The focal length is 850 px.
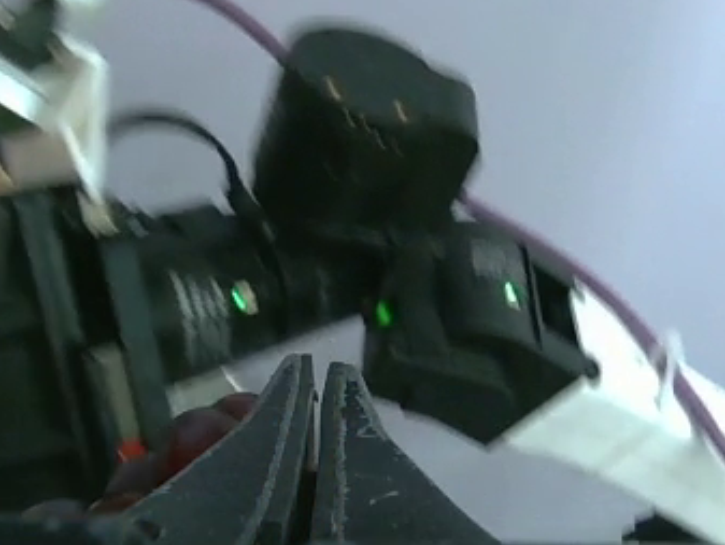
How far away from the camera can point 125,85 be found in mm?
781

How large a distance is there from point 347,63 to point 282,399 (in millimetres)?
170

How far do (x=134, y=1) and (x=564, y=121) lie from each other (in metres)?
0.389

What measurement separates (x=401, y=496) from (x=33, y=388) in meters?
0.198

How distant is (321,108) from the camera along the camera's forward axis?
0.832 ft

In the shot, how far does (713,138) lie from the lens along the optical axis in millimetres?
658

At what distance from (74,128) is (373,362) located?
5.16 inches

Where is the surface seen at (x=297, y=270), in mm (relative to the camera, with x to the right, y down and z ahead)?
(-23, -1, 300)

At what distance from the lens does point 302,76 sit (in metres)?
0.254

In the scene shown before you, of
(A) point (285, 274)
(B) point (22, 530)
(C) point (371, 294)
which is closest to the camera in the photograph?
(B) point (22, 530)

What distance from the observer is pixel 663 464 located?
370 mm

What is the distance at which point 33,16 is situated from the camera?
0.249 meters

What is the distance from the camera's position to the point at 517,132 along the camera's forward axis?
2.290 feet

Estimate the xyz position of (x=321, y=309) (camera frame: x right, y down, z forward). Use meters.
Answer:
(-0.015, 0.013, 0.309)

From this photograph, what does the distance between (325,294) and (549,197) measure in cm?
44.6

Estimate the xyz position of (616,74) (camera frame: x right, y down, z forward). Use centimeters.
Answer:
(19.8, -15.5, 65.8)

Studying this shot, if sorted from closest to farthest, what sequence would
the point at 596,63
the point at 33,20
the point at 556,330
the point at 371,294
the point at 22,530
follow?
the point at 22,530 → the point at 33,20 → the point at 371,294 → the point at 556,330 → the point at 596,63

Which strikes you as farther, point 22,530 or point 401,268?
point 401,268

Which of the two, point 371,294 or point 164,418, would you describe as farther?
point 371,294

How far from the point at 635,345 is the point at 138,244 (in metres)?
0.223

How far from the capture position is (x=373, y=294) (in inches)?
12.73

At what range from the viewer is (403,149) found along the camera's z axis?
26.4 centimetres

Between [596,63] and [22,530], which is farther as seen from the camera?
[596,63]
